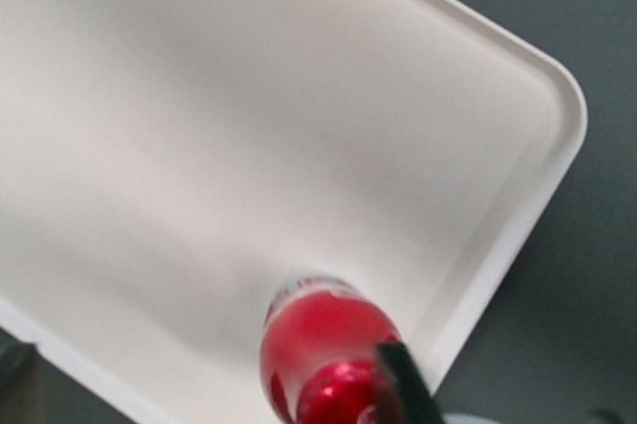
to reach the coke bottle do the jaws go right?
Yes
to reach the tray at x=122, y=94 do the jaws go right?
No
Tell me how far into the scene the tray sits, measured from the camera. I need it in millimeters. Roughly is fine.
357 mm
